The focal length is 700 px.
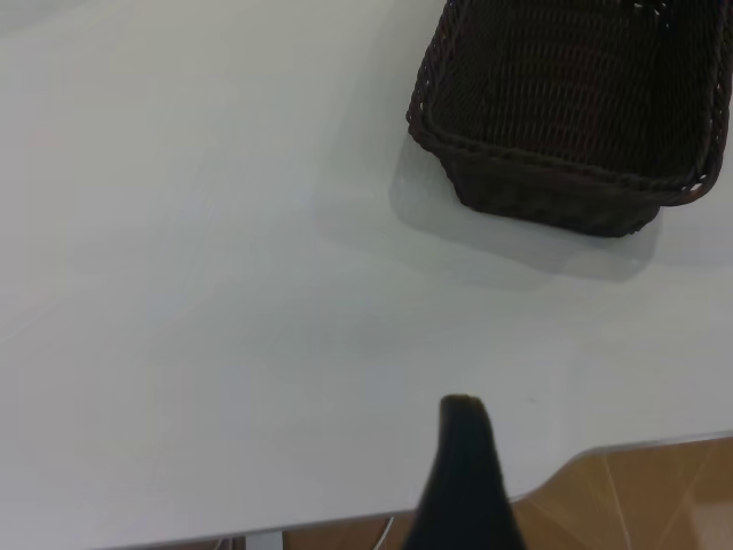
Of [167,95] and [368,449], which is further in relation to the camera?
[167,95]

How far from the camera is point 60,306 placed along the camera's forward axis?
1.710 ft

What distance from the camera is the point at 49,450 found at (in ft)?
1.56

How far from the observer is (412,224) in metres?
0.55

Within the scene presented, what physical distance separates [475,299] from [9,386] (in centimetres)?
33.6

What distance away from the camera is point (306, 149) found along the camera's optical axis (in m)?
0.58

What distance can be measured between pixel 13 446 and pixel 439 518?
1.543 feet

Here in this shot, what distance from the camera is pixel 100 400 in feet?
1.60

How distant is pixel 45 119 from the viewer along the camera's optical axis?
59.9 cm

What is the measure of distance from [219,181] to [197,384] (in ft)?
0.56

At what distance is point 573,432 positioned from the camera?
47.5 centimetres

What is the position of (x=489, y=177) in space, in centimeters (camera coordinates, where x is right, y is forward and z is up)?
(8.0, 49.0, 7.4)

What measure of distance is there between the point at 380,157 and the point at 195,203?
15.4cm

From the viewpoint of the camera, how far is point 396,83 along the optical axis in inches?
24.08

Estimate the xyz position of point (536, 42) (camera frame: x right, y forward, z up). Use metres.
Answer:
(0.142, 0.617, 0.210)

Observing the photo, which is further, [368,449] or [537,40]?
[537,40]

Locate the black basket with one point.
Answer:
(572, 108)
